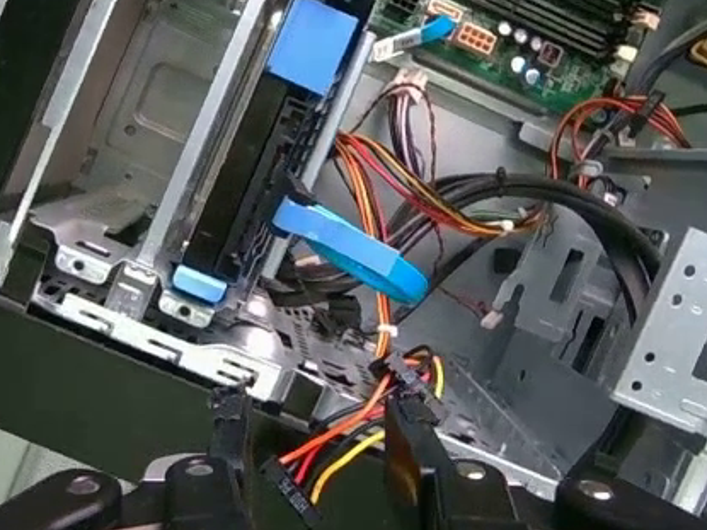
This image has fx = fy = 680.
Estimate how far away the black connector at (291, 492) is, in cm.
19.5
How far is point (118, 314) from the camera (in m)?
0.202
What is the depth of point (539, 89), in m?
0.356
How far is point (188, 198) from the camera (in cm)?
22.0
